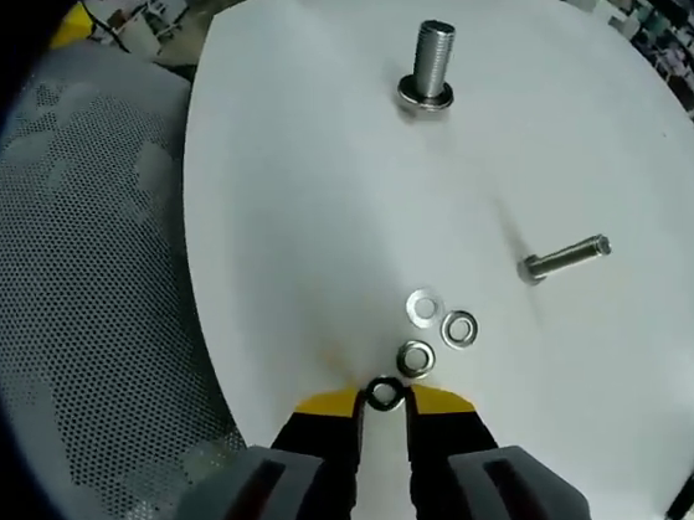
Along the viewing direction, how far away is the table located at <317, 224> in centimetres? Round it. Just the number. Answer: 14
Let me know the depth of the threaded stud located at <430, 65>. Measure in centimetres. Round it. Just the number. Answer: 11
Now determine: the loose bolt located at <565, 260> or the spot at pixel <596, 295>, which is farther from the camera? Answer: spot at pixel <596, 295>
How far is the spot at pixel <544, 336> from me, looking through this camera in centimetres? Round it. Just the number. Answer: 11
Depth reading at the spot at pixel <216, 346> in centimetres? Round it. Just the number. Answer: 13
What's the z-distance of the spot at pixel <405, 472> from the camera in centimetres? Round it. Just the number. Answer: 11
